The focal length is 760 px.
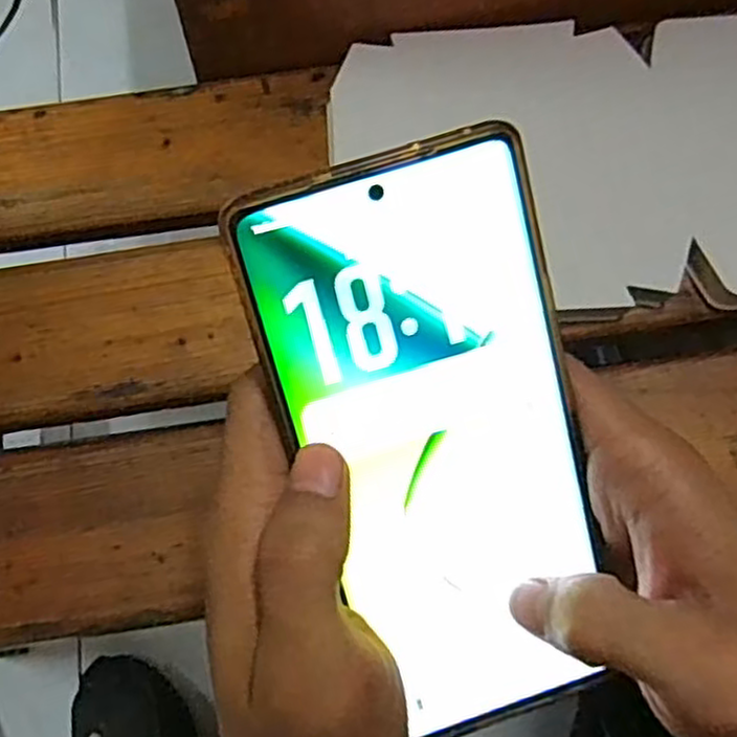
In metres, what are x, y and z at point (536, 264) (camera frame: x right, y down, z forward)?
(0.042, -0.027, 0.195)

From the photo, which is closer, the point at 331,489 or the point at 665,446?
the point at 331,489

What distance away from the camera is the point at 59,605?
35.3 centimetres

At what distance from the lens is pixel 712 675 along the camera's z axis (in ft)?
0.586

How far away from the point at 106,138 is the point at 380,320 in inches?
12.37

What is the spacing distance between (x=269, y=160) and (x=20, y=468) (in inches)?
8.40

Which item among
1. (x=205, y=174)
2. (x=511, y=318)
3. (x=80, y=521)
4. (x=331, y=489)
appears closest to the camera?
(x=331, y=489)

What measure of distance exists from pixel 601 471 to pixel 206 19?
0.333 meters

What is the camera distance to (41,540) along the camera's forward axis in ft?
1.179

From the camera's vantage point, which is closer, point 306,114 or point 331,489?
point 331,489

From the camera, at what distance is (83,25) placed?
3.432 feet

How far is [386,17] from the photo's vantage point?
425mm

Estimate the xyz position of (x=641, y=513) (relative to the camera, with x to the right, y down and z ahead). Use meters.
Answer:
(0.068, 0.036, 0.203)

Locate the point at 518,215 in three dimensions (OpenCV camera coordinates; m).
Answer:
(0.037, -0.038, 0.190)

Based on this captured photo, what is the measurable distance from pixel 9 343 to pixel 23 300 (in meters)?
0.027

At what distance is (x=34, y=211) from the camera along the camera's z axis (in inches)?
16.34

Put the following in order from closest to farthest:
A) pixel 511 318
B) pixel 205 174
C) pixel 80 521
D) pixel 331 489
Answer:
pixel 331 489, pixel 511 318, pixel 80 521, pixel 205 174

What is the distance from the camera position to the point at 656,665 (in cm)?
18.1

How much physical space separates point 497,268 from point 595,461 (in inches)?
2.31

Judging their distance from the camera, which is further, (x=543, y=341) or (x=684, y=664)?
(x=543, y=341)

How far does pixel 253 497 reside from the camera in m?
0.187

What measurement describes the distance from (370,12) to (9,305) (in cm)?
25.9

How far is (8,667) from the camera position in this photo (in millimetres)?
757
